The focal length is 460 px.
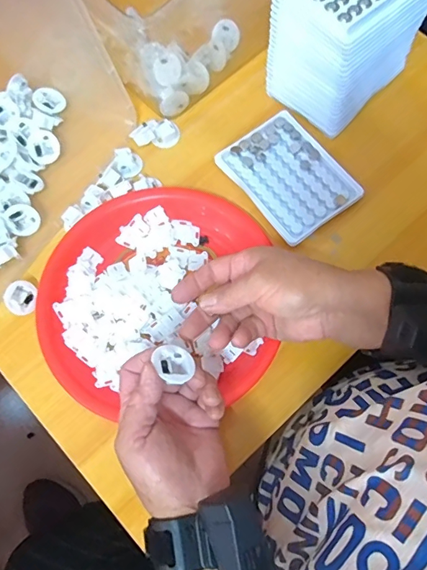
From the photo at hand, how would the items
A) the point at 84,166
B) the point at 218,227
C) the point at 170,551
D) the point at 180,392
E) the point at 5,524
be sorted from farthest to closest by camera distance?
the point at 5,524 → the point at 84,166 → the point at 218,227 → the point at 180,392 → the point at 170,551

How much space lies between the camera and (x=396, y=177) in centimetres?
49.0

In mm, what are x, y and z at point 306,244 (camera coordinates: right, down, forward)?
(95, -40, 462)

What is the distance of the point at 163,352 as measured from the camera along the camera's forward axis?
0.339m

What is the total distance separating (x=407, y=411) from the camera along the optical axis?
256 mm

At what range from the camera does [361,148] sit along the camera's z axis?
0.505 meters

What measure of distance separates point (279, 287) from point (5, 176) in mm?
329

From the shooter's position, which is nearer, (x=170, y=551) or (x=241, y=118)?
(x=170, y=551)

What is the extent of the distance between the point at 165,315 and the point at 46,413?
144 millimetres

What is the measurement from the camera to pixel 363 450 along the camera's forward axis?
0.274 meters

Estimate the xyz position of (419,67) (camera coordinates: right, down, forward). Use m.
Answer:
(0.237, -0.247, 0.536)

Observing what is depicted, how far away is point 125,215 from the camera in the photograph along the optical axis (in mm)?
479

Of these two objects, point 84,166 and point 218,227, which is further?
point 84,166

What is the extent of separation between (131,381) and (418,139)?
0.398 m

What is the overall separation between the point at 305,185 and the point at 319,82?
96 mm

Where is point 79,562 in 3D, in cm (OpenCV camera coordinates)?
(-13.9, 28.9, 45.9)

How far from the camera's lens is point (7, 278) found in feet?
1.544

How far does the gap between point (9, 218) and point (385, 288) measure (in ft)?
1.185

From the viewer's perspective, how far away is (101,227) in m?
0.476

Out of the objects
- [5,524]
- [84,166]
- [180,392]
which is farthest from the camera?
[5,524]

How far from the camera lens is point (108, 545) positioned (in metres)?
0.471

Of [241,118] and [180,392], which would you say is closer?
[180,392]

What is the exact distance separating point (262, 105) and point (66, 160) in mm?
228
